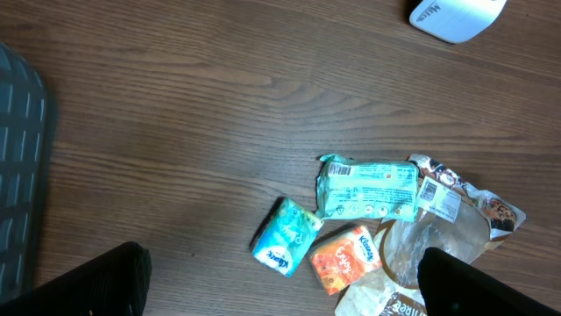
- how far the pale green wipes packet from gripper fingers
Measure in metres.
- 0.256 m
